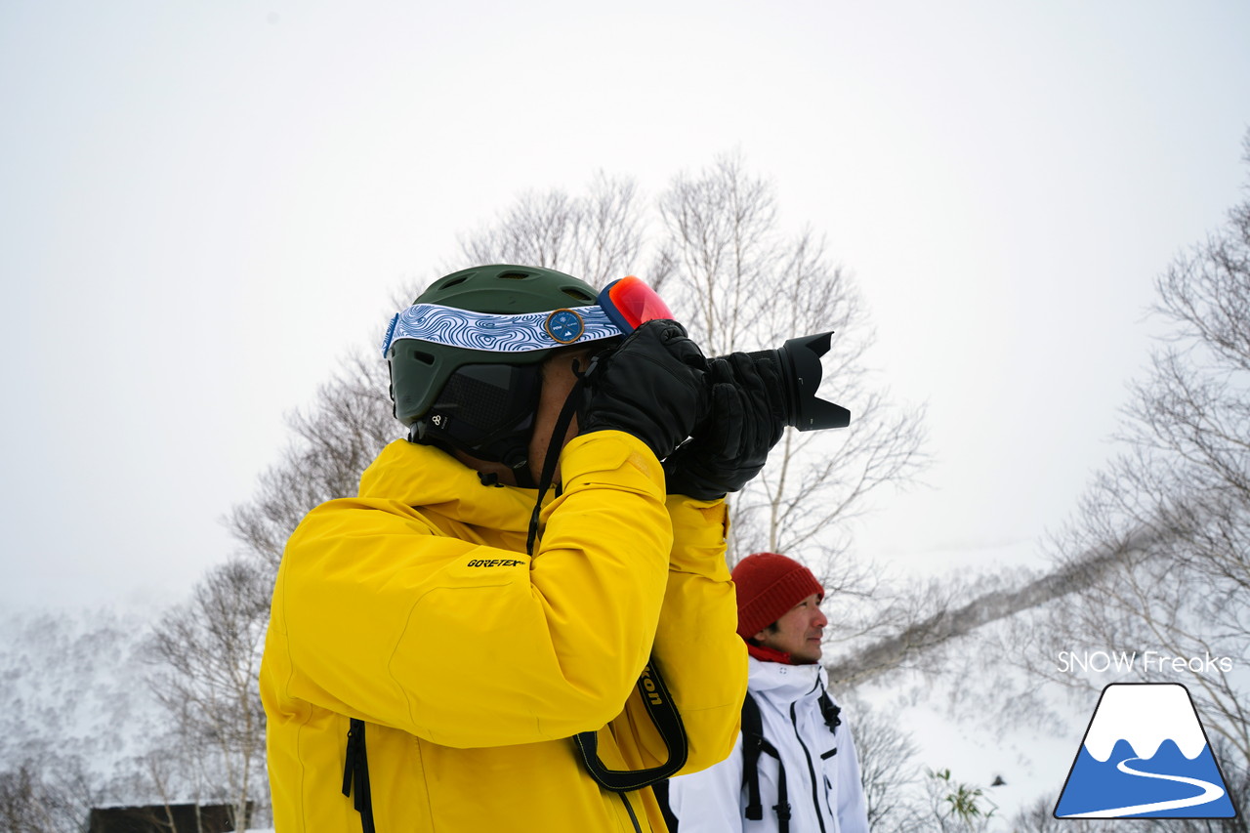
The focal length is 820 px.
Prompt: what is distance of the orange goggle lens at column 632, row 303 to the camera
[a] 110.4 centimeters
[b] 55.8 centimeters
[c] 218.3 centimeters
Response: a

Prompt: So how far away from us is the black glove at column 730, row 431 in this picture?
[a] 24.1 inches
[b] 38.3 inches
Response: b

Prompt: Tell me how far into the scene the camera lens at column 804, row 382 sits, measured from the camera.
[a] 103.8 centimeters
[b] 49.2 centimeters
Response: a

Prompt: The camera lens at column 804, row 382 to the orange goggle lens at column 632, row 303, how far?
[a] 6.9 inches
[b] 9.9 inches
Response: b

